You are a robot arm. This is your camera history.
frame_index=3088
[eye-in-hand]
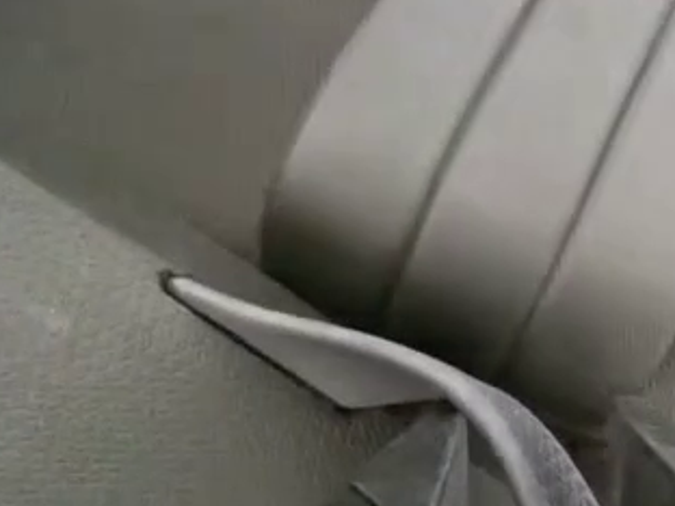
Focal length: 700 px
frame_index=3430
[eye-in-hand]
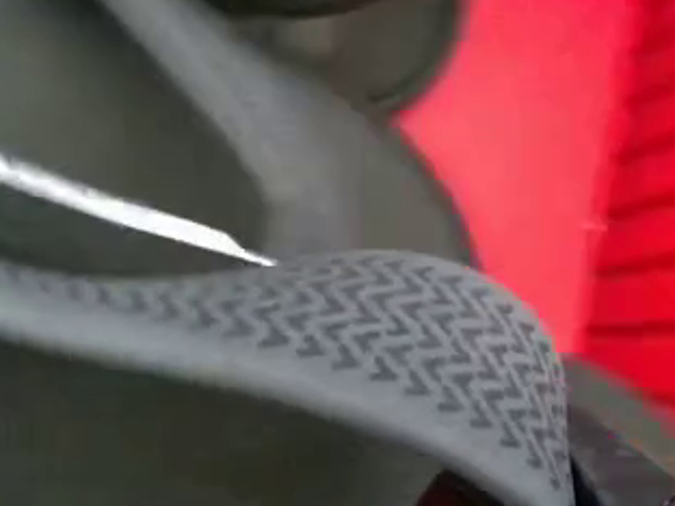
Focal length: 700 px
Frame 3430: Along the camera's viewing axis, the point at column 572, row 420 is 92 mm out.
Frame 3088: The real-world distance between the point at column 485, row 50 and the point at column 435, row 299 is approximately 43 mm.
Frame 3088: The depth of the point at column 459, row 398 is 98 mm.
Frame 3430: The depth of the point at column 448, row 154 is 339 mm.
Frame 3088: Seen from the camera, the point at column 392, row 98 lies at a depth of 116 mm.
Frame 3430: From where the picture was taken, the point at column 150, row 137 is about 198 mm away.
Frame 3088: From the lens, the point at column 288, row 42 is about 176 mm away.
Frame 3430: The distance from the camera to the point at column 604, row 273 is 343 mm.
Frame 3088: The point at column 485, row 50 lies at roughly 117 mm from the camera.
